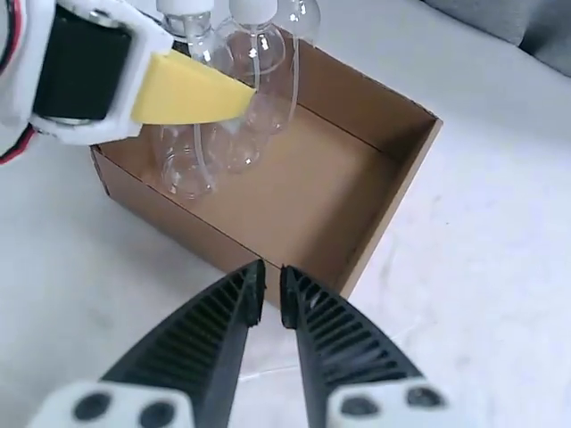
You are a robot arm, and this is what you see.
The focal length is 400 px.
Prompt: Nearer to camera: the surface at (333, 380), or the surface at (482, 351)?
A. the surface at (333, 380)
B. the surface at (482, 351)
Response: A

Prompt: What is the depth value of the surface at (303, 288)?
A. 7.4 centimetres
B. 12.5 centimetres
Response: B

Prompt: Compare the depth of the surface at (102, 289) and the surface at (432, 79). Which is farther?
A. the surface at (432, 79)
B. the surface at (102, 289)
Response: A

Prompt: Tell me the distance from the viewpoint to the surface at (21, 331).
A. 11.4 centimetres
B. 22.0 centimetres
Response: B

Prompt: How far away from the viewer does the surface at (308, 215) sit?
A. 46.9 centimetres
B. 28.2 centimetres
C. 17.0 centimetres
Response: B

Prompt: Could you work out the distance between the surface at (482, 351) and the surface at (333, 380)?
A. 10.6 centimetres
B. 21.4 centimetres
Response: B

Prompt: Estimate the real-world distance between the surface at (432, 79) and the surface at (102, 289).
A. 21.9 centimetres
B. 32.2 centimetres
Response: B

